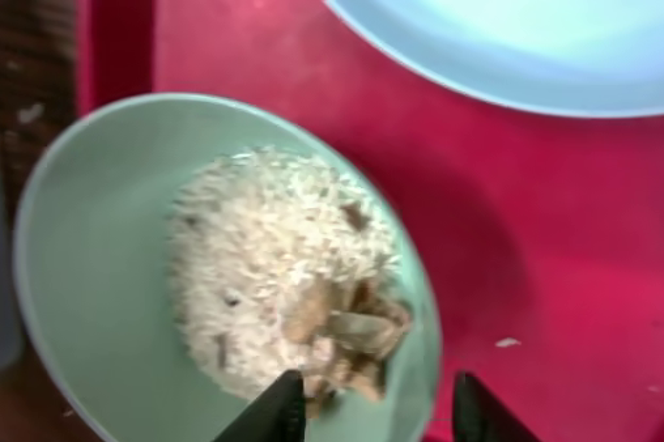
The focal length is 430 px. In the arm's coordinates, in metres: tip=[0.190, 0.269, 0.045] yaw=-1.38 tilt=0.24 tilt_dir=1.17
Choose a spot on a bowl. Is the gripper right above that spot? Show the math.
Bowl: pixel (81, 249)
Spot straight below the gripper: (399, 319)
Error right in the picture ≈ -0.090 m
Error up in the picture ≈ 0.020 m
Picture right, in the arm's axes = (cos(yaw), sin(yaw)) = (cos(-1.38), sin(-1.38)) = (0.190, -0.982)
Picture up, in the arm's axes = (-sin(yaw), cos(yaw)) = (0.982, 0.190)
Move = error right · picture right + error up · picture up = -0.090 · (0.190, -0.982) + 0.020 · (0.982, 0.190) = (0.003, 0.092) m
New position = tip + move = (0.190, 0.269) + (0.003, 0.092) = (0.193, 0.361) m
Length of the move = √(0.003² + 0.092²) = 0.092 m
Lined up (within 0.02 m)? 0.092 ≥ 0.02, so no
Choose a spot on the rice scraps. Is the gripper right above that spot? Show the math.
Rice scraps: pixel (264, 262)
Spot straight below the gripper: (399, 319)
Error right in the picture ≈ -0.046 m
Error up in the picture ≈ 0.011 m
Picture right, in the arm's axes = (cos(yaw), sin(yaw)) = (cos(-1.38), sin(-1.38)) = (0.190, -0.982)
Picture up, in the arm's axes = (-sin(yaw), cos(yaw)) = (0.982, 0.190)
Move = error right · picture right + error up · picture up = -0.046 · (0.190, -0.982) + 0.011 · (0.982, 0.190) = (0.002, 0.047) m
New position = tip + move = (0.190, 0.269) + (0.002, 0.047) = (0.192, 0.316) m
Length of the move = √(0.002² + 0.047²) = 0.047 m
Lined up (within 0.02 m)? 0.047 ≥ 0.02, so no
